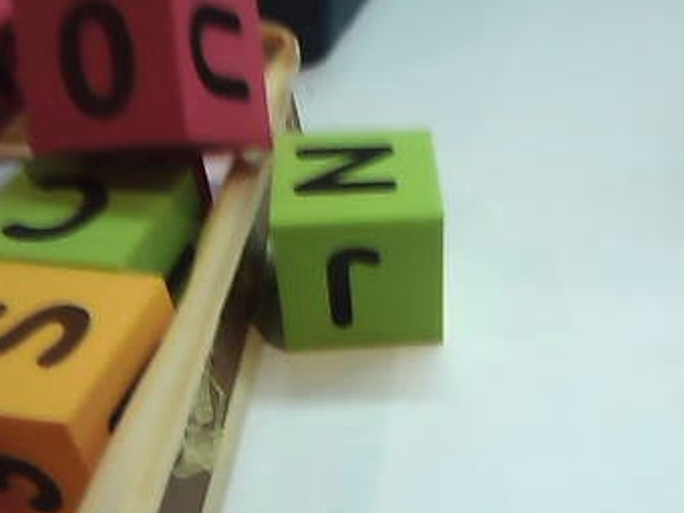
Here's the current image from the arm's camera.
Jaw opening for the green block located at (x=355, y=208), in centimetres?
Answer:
About 4.9 centimetres, judging by the image.
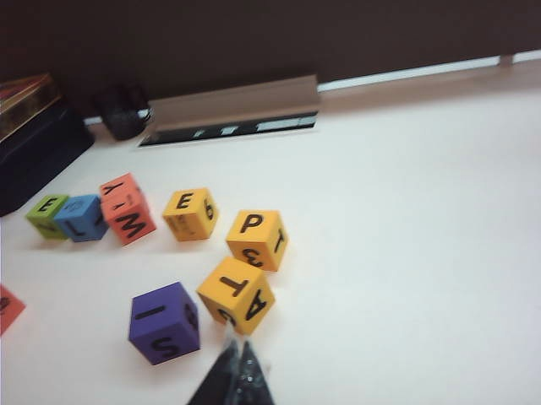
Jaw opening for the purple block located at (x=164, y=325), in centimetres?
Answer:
About 7.2 centimetres, judging by the image.
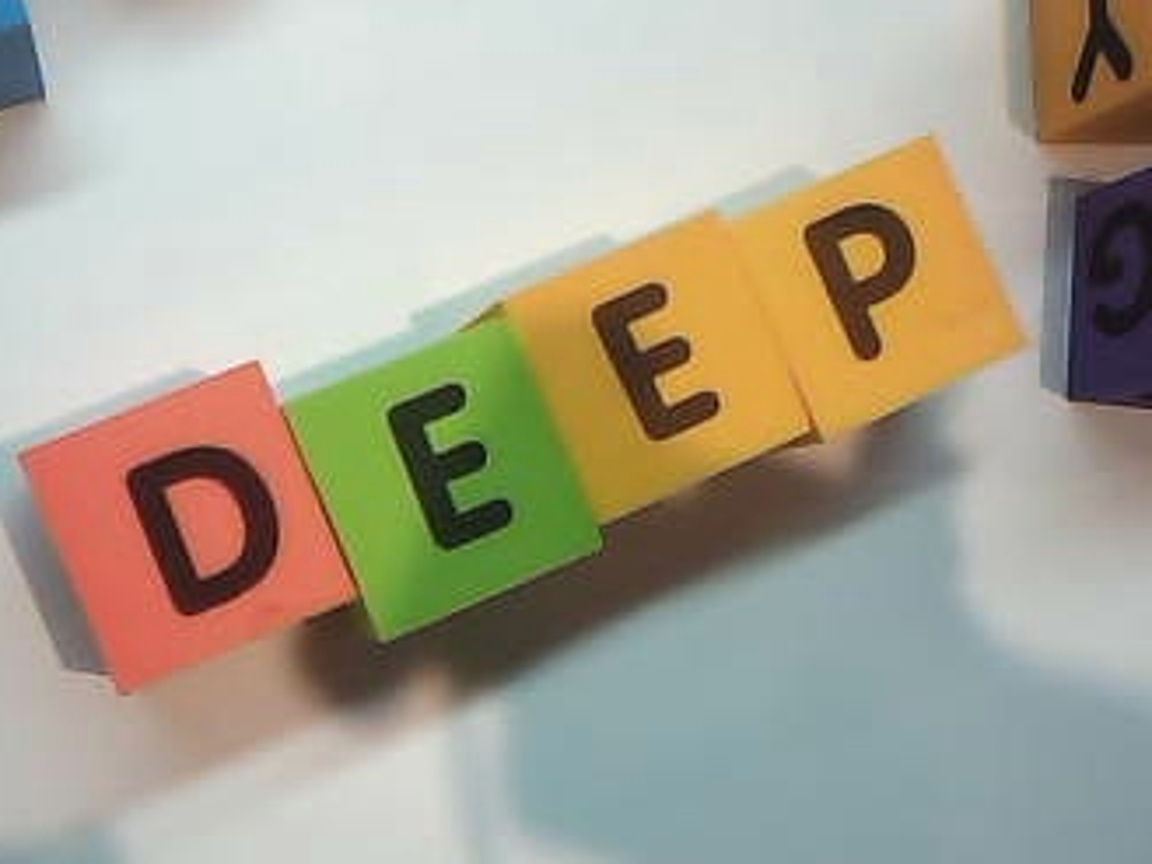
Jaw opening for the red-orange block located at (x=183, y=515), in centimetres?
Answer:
About 4.9 centimetres, judging by the image.
